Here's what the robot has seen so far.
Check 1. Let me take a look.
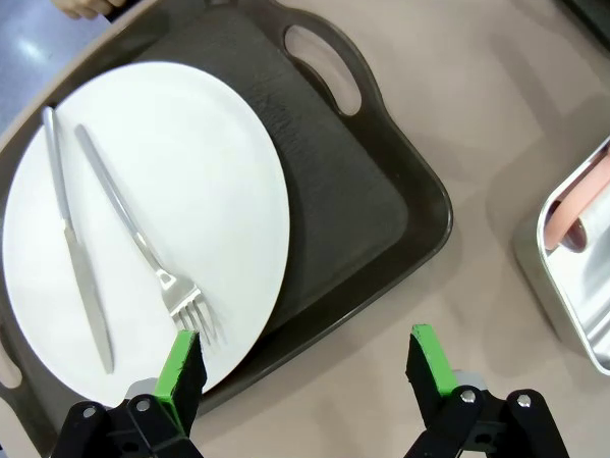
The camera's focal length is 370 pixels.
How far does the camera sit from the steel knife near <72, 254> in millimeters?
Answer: about 245mm
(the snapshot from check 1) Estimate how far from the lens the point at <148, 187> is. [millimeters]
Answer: about 244mm
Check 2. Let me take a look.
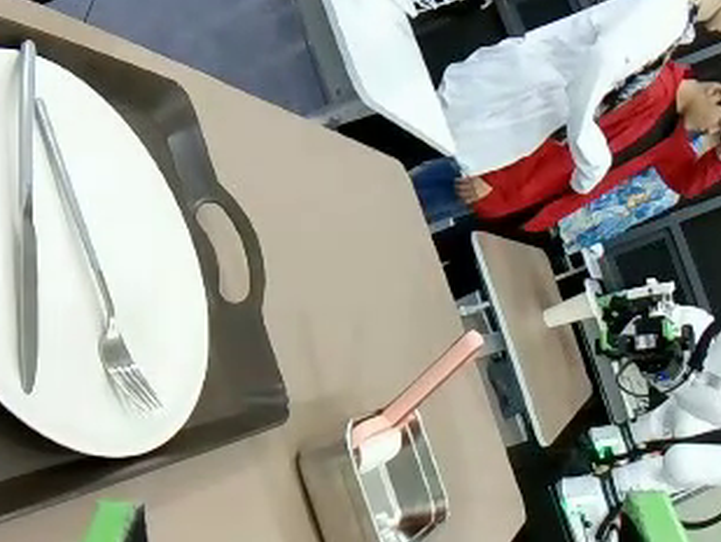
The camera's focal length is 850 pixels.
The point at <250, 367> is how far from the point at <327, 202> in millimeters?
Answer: about 352mm
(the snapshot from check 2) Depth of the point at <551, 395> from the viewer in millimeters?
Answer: about 2354mm
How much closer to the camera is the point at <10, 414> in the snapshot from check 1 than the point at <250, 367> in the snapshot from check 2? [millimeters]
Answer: 388mm
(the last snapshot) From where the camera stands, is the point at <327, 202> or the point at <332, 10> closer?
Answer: the point at <327, 202>
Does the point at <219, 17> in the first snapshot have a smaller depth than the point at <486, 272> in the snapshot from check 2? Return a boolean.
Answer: true
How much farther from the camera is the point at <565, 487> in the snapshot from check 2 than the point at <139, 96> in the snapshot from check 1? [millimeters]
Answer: 1907mm
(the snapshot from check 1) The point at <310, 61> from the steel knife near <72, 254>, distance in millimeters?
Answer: about 232mm
